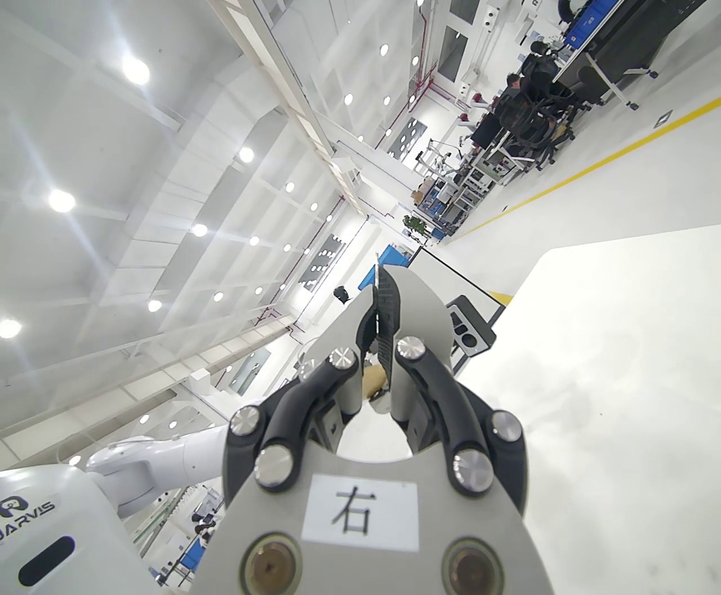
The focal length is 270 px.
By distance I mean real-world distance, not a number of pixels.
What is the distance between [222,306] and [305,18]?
193.14 inches

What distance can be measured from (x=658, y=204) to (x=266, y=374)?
7.006 m

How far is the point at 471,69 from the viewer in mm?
5960

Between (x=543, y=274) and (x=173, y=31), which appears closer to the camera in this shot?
(x=543, y=274)

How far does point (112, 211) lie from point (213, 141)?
4.557ft

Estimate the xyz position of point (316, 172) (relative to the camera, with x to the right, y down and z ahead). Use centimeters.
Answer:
(-107.7, -235.6, 569.4)

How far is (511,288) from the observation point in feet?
8.186

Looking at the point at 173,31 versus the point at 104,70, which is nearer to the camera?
the point at 104,70

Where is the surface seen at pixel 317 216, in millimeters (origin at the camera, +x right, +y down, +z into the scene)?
(-1245, -1675, 6808)

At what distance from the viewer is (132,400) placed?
3.843 metres

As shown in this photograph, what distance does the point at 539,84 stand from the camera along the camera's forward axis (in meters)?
3.615

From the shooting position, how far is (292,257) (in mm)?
6779

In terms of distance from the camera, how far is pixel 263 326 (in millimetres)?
6575

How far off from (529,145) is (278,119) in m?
3.802

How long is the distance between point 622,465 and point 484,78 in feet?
25.682

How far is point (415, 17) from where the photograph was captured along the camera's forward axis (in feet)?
16.240

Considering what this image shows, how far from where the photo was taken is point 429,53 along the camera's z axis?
234.90 inches

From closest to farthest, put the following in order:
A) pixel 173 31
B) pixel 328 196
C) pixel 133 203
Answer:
pixel 173 31 < pixel 133 203 < pixel 328 196

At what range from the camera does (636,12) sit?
1.681 metres

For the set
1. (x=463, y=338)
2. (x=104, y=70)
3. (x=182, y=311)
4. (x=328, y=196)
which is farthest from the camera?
(x=328, y=196)

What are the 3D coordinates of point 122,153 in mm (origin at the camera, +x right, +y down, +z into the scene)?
(-2466, -1285, 2469)

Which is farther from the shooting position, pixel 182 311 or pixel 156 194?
pixel 182 311

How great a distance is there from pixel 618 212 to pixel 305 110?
148.72 inches
